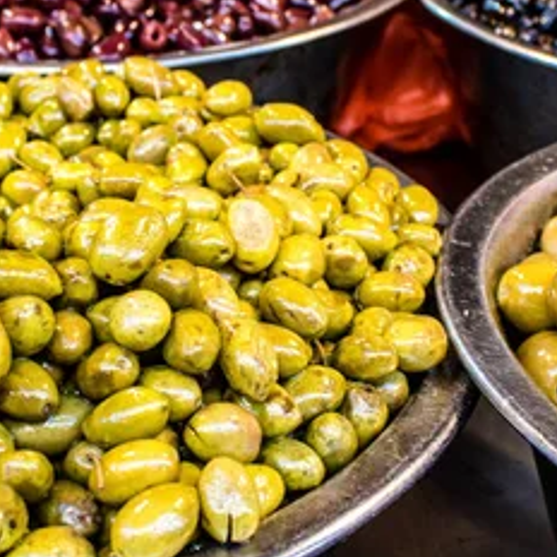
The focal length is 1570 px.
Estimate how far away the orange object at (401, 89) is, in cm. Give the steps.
Endpoints: (407, 6), (406, 154)
Physical size ≈ 8.0 cm
Size in pixels = sqrt((407 - 406)^2 + (154 - 6)^2) = 148 px
Depth = focal length * physical size / size in pixels = 1570 * 8.0 / 148 = 84.9 cm
